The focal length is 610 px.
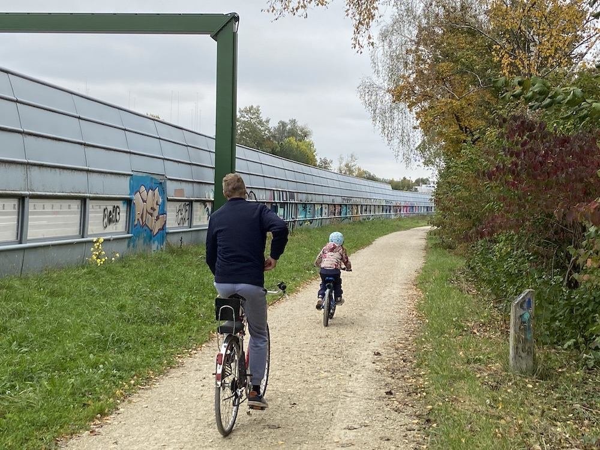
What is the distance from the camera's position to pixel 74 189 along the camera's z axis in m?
13.4

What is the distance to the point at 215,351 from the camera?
7484 millimetres

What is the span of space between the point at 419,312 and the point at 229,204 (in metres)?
5.99

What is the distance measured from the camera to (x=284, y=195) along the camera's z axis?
30453 millimetres

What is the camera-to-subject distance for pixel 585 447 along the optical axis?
4.47 meters

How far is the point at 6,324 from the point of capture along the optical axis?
7473 millimetres

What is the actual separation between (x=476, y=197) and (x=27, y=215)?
9.31m

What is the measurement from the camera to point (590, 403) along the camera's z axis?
5.41 m

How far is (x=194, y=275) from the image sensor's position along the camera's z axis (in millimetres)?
12852

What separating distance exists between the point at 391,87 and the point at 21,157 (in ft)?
51.9

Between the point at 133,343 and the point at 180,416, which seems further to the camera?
the point at 133,343

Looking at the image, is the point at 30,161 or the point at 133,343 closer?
the point at 133,343

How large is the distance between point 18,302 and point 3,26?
6.98 m

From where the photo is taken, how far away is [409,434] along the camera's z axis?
4.80 m

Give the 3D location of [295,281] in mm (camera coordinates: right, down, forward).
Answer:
(-103, 1289, 13930)

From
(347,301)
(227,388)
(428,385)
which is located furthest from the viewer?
(347,301)

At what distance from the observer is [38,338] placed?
7.11 m

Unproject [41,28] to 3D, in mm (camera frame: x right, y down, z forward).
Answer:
(-5362, -4079, 12586)

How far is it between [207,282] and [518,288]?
5827mm

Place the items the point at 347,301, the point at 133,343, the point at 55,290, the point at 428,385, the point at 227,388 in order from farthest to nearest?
the point at 347,301 > the point at 55,290 > the point at 133,343 > the point at 428,385 > the point at 227,388

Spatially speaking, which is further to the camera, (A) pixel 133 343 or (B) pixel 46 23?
(B) pixel 46 23

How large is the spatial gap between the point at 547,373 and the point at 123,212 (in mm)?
12094

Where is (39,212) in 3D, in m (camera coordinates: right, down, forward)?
(-5.23, -0.26, 12.19)
